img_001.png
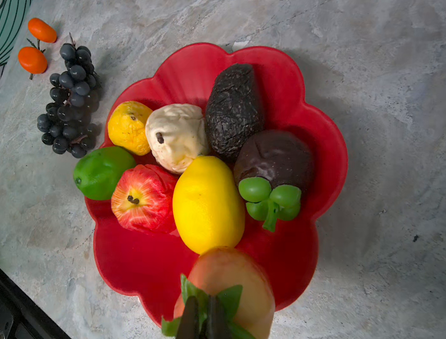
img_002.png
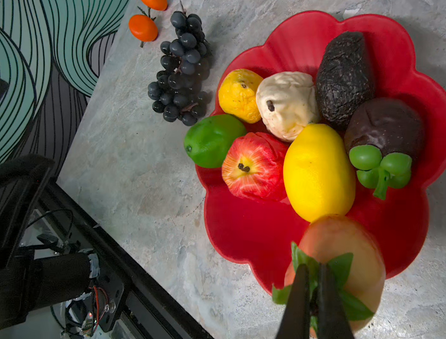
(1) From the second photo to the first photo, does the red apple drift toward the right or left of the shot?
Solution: left
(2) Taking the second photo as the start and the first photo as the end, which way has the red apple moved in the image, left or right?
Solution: left
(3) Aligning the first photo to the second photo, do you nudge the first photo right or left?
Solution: right
